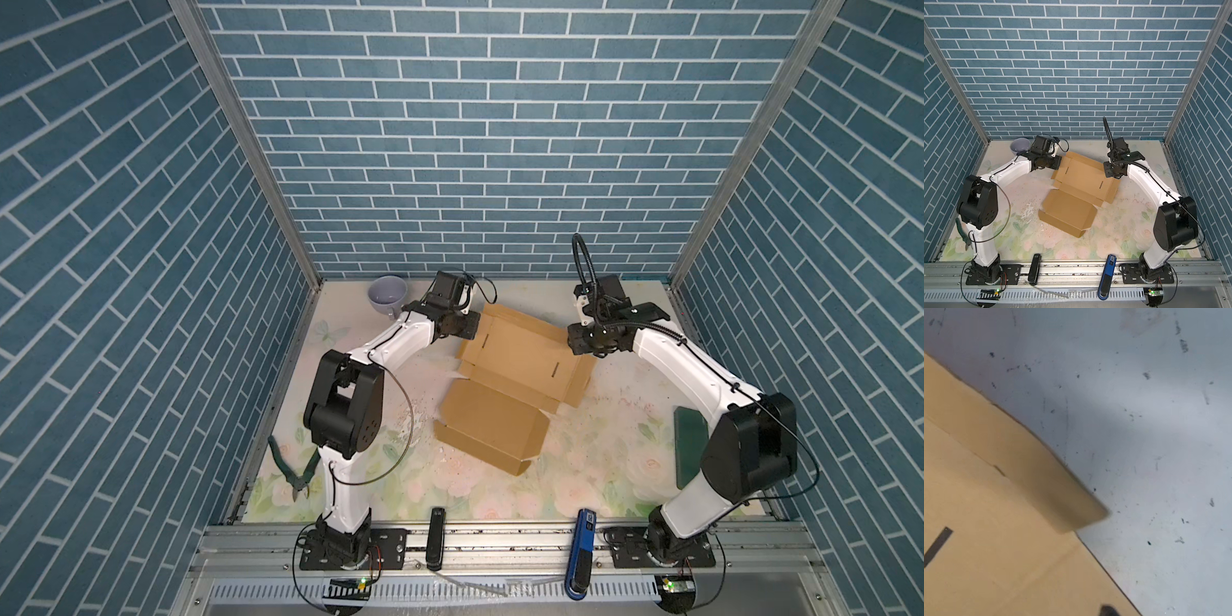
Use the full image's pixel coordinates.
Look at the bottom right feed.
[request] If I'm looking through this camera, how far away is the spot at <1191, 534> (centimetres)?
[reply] Its depth is about 27.6 cm.
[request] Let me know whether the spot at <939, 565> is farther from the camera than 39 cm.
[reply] nope
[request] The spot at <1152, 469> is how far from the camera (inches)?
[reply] Looks like 10.6 in.
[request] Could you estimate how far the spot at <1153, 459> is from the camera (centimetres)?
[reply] Estimated at 27.0 cm.
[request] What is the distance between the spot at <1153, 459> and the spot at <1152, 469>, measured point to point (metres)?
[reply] Just about 0.007 m.
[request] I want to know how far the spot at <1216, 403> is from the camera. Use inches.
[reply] 10.9 in, roughly.
